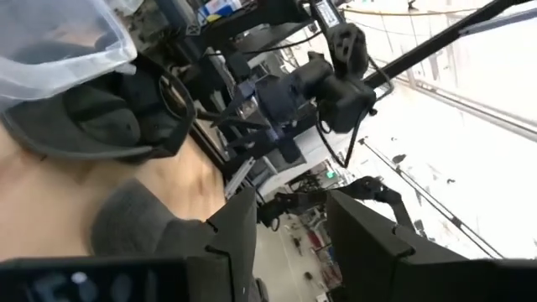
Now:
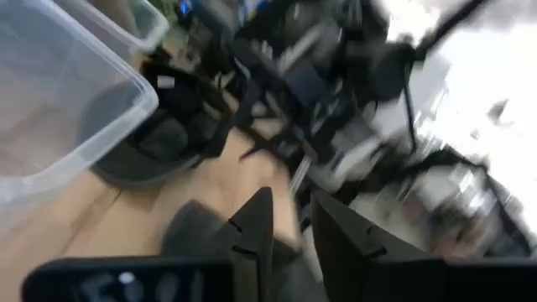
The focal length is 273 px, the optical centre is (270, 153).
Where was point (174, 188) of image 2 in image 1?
[107, 170]
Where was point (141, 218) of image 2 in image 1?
[65, 193]
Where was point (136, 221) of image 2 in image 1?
[58, 195]
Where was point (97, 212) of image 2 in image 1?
[11, 175]
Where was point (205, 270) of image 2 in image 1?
on the gripper
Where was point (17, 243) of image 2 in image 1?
out of view
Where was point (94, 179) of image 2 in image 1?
[12, 136]
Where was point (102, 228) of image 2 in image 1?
[15, 194]
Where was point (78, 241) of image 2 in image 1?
out of view
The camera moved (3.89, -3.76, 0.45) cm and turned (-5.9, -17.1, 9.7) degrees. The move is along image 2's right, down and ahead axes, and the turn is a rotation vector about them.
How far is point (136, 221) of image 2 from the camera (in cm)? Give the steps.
Match in image 1: (58, 195)
Lens distortion: small
With the camera's turn undone = (58, 195) rotated by (5.9, 17.1, -9.7) degrees = (174, 185)
Disparity in x = 174 - 136 = 38 px
Pixels from centre = 174 - 270 = -96 px
Depth = (focal length * move right - pixels from centre * move ahead) / disparity = (273 * 3.89 - (-96) * 0.45) / 38 = (1061.97 - (-43.2)) / 38 = 1105.17 / 38 = 29.1 cm
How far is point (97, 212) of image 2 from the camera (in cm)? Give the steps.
Match in image 1: (11, 175)
Lens distortion: small
With the camera's turn undone = (11, 175) rotated by (5.9, 17.1, -9.7) degrees = (139, 174)
Disparity in x = 139 - 97 = 42 px
Pixels from centre = 139 - 270 = -131 px
Depth = (focal length * move right - pixels from centre * move ahead) / disparity = (273 * 3.89 - (-131) * 0.45) / 42 = (1061.97 - (-58.95)) / 42 = 1120.92 / 42 = 26.7 cm
